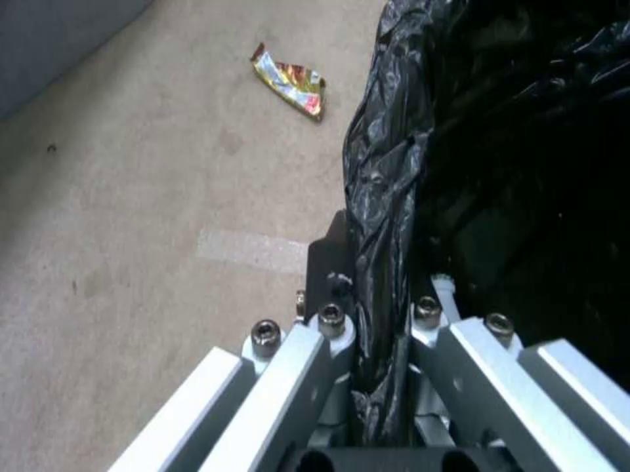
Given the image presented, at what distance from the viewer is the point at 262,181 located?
0.521 m

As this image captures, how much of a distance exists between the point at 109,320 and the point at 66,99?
41.4 cm

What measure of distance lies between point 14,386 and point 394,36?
484 millimetres

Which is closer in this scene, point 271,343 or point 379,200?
point 271,343

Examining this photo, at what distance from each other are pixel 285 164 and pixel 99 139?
1.101ft

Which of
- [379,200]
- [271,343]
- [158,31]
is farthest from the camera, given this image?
[158,31]

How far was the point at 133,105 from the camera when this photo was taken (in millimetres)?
605

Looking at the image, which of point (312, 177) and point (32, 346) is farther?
point (312, 177)

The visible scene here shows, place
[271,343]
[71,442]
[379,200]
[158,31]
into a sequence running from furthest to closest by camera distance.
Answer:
[158,31]
[71,442]
[379,200]
[271,343]

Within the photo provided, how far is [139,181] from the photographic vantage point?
1.674ft

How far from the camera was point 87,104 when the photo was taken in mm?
603

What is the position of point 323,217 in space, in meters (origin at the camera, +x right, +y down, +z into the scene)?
(0.015, -0.020, 0.491)

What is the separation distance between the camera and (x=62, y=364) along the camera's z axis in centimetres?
37.2

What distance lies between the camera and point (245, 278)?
43.9 cm

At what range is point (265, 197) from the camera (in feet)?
1.655

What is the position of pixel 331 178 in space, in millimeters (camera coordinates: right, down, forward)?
(29, -70, 526)

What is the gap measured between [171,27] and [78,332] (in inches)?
22.91

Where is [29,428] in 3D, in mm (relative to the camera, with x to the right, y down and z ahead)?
(-313, 160, 341)

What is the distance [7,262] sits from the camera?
43.3 cm

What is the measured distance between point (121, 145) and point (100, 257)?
181mm

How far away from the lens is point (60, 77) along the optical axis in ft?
2.114

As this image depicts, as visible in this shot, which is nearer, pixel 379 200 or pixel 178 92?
pixel 379 200

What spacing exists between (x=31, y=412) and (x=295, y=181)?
1.305 feet
